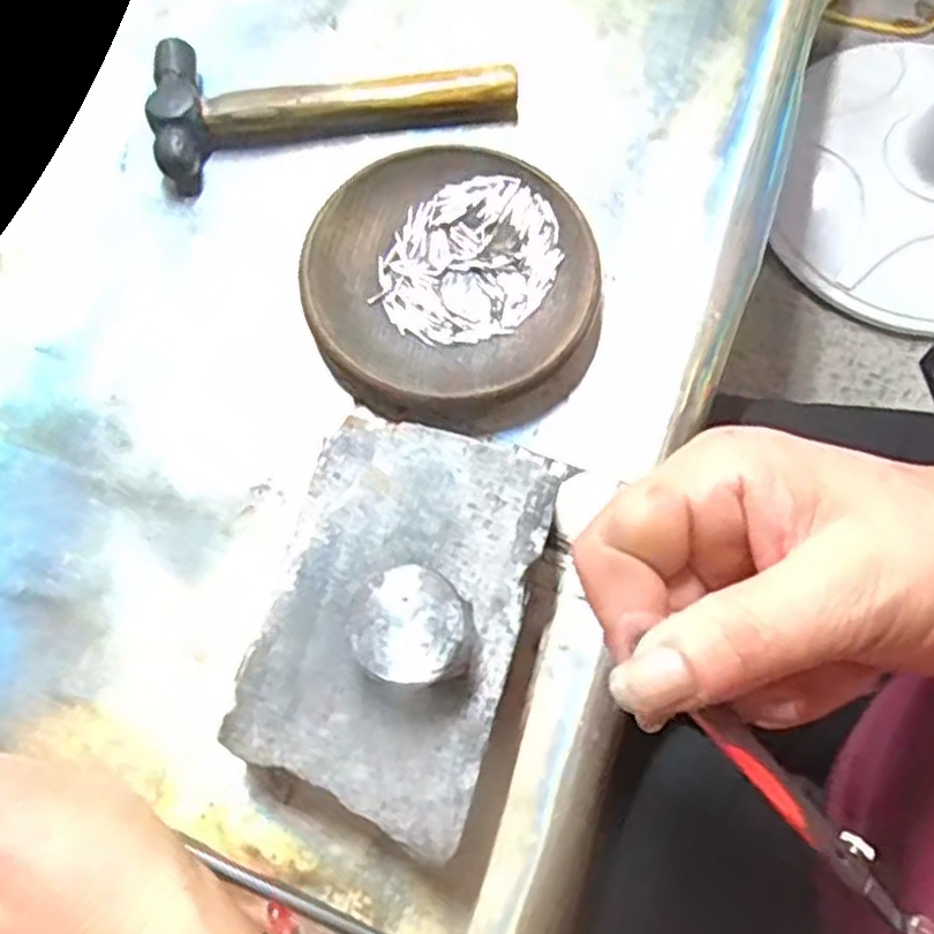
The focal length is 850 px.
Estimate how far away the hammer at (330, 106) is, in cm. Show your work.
Edge pixels: (153, 90), (514, 118)
Actual size parallel to the image plane ≈ 15.5 cm
Size in the image = √((514 - 153)² + (118 - 90)²) = 362 px
Distance = focal length · actual size / size in the image = 850 · 15.5 / 362 = 36.4 cm
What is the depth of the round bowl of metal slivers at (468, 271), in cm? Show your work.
Edge pixels: (298, 288), (602, 288)
Actual size parallel to the image plane ≈ 11.9 cm
Size in the image = 602 - 298 = 304 px
Distance = focal length · actual size / size in the image = 850 · 11.9 / 304 = 33.3 cm
